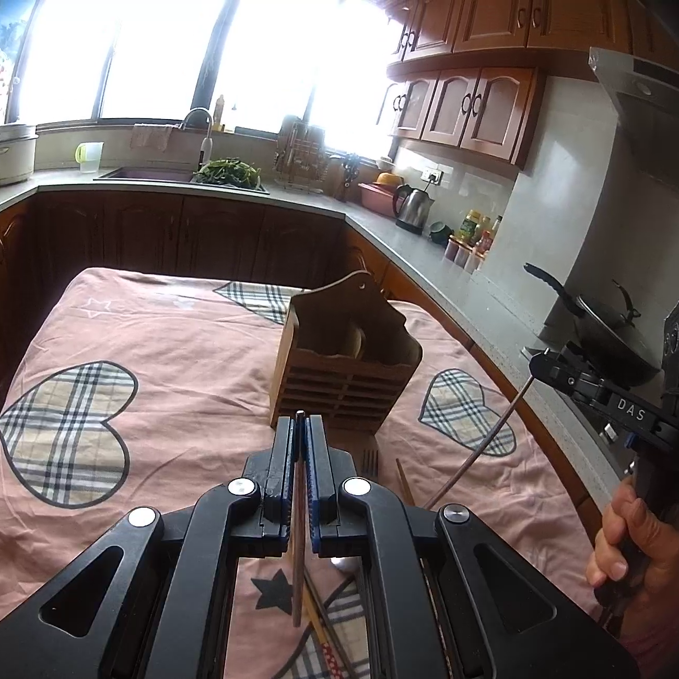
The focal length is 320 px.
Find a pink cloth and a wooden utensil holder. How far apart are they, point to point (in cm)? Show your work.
Pink cloth: at (199, 356), depth: about 43.6 cm
Wooden utensil holder: at (347, 356), depth: about 32.3 cm
Difference in the image plane: about 18.6 cm
Depth difference = 43.6 - 32.3 = 11.3 cm
Total distance = sqrt(difference in the image plane^2 + depth difference^2) = sqrt(18.6^2 + 11.3^2) = 21.8 cm
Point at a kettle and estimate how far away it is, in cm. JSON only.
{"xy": [411, 215], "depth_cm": 143.9}
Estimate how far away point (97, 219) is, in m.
1.11
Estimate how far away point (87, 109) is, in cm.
127.3
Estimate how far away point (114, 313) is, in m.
0.46
